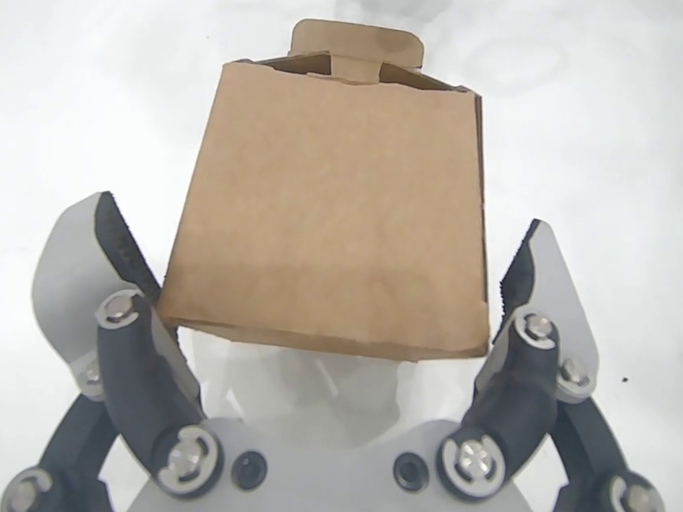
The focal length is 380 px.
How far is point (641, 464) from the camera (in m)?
0.148
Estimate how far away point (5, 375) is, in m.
0.153
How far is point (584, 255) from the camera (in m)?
0.185
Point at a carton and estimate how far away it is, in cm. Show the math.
Position in the image: (330, 225)
Edges: (194, 171), (482, 204)
Span in pixels = √((482 − 194)² + (204 − 171)²) = 290 px
True span ≈ 8.1 cm
Depth = focal length × true span ÷ span in pixels = 380 × 8.1 ÷ 290 = 10.6 cm
